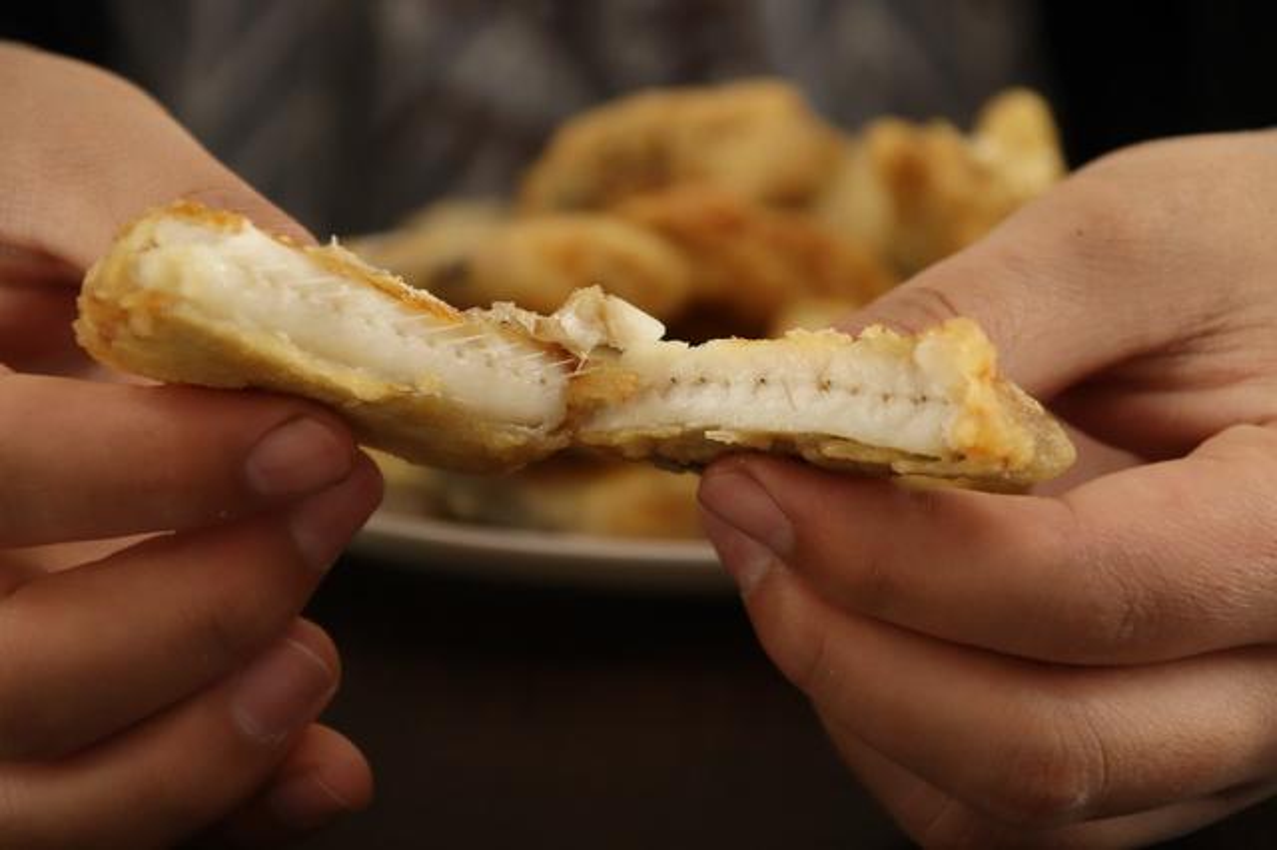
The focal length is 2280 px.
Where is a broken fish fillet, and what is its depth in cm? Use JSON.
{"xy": [547, 364], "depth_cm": 35.5}
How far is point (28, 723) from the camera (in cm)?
35.4
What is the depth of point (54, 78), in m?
0.412
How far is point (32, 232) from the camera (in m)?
0.389
